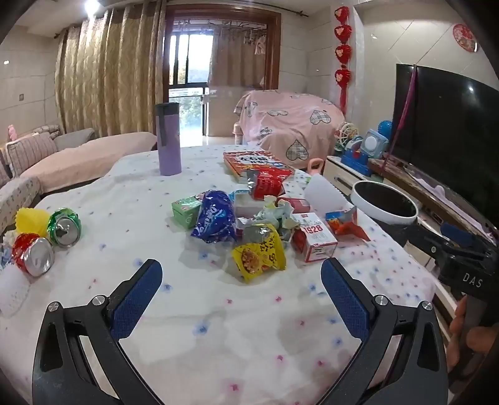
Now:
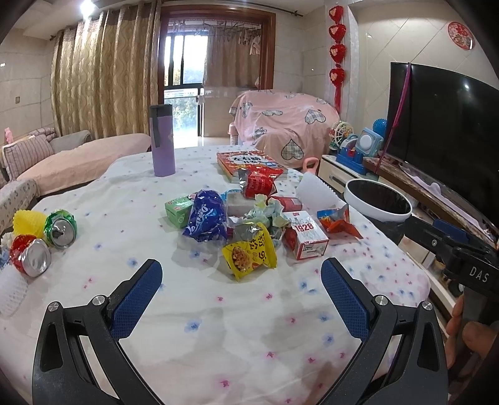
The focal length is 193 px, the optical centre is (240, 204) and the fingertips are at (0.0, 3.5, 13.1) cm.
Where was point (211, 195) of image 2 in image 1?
[220, 196]
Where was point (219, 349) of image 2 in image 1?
[228, 352]
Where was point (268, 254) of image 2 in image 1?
[278, 256]
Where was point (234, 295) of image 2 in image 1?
[243, 297]
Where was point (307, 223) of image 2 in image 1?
[316, 225]
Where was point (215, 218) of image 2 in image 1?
[224, 219]
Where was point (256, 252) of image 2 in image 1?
[267, 255]
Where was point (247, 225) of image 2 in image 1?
[257, 226]
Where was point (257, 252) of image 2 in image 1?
[267, 254]
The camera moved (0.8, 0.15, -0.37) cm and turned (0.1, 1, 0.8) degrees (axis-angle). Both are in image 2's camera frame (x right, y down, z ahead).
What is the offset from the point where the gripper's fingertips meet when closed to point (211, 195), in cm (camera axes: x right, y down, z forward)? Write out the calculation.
Same point in image 1: (220, 196)
Lens distortion: small
Corrected for the turn = (220, 196) rotated by (-0.1, -1, -0.8) degrees = (216, 197)
Parallax in x = 216 - 211 = 5 px, too small to triangulate
Depth ≈ 29.5 cm
Right of the camera = (x - centre x) * depth / focal length = (211 - 240) * 29.5 / 193 = -4.4 cm
Down from the camera = (y - centre y) * depth / focal length = (195 - 204) * 29.5 / 193 = -1.4 cm
Offset = (right, down, depth) - fingertips = (-4.4, -1.4, 29.5) - (0.0, 3.5, 13.1) = (-4.4, -4.9, 16.4) cm
Between the fingers? no
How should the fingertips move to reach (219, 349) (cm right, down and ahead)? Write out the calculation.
Same point in image 1: (228, 352)
Lens distortion: too large to triangulate
Depth ≈ 14.3 cm
Right of the camera ≈ -2.0 cm
Down from the camera ≈ 13.7 cm
Offset = (right, down, depth) - fingertips = (-2.0, 13.7, 14.3) - (0.0, 3.5, 13.1) = (-2.0, 10.2, 1.2) cm
Between the fingers? no
